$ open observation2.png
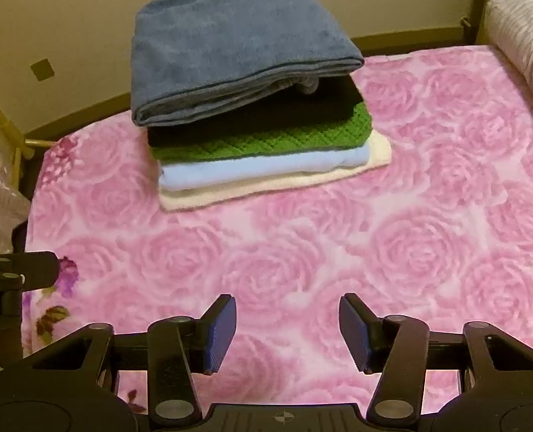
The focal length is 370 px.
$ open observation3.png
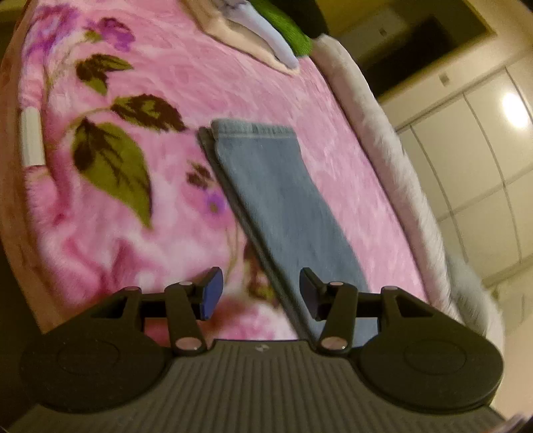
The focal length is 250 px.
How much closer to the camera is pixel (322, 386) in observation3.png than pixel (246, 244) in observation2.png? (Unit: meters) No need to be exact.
0.44 meters.
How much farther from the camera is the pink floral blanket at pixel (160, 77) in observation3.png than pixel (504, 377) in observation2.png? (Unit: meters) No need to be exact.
0.14 meters.
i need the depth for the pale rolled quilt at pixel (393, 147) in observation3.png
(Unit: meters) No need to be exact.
0.74 meters.
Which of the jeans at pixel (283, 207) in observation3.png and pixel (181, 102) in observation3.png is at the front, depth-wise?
Pixel (181, 102) in observation3.png.
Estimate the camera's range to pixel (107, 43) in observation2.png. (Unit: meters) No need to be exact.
1.27 meters.
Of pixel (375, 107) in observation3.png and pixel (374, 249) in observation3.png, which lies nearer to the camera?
Pixel (374, 249) in observation3.png.
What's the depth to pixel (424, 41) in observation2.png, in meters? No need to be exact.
1.53 meters.
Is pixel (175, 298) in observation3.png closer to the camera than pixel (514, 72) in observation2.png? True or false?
True.
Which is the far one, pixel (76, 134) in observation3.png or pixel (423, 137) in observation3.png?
Pixel (423, 137) in observation3.png.
